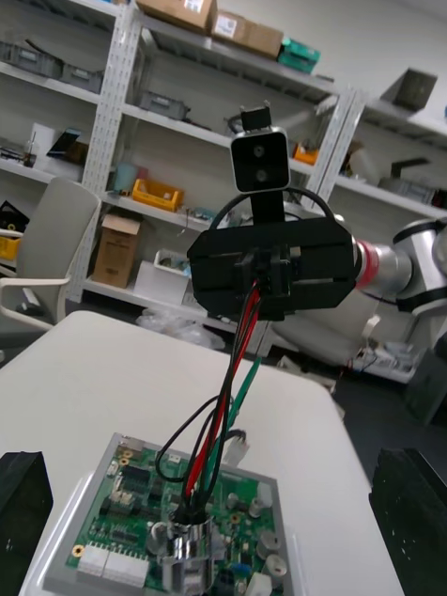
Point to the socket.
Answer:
(181,550)

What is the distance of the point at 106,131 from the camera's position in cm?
239.6

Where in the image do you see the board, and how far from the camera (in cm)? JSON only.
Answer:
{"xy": [120, 524], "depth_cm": 31.6}

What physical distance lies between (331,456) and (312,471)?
0.083 meters

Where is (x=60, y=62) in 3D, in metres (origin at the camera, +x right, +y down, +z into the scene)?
(-1.053, -1.523, 2.336)

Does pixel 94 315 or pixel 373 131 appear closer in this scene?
pixel 94 315

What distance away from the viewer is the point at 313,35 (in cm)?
269.1

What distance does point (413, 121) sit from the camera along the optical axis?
2.494m

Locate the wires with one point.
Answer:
[227, 391]

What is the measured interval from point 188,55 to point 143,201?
1093mm

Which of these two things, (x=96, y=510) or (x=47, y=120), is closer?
(x=96, y=510)

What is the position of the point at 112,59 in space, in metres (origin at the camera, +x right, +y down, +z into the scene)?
(-0.700, -1.500, 2.278)

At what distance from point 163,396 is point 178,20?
7.530 ft

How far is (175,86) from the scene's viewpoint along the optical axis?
2750 millimetres

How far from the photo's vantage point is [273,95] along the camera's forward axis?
9.093 feet

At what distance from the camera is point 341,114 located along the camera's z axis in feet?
8.111

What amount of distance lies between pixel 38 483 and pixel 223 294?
186mm

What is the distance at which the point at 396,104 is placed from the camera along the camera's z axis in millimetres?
2454

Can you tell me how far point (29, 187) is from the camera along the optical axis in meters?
2.797

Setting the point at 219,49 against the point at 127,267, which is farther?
the point at 127,267
